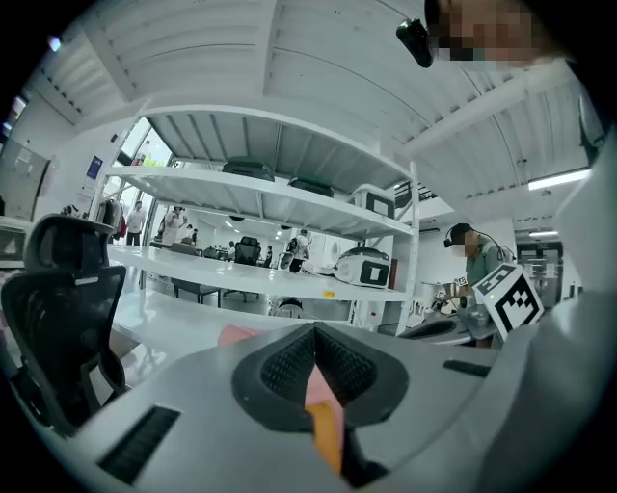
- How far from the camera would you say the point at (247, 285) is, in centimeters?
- 53.7 centimeters
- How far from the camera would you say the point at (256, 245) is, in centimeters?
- 267.7 centimeters
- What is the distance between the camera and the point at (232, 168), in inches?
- 27.8 inches
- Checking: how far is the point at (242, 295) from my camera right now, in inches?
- 97.2 inches
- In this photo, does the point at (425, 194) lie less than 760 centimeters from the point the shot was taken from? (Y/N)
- Y
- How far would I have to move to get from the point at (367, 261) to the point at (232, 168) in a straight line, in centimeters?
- 97.6 centimeters
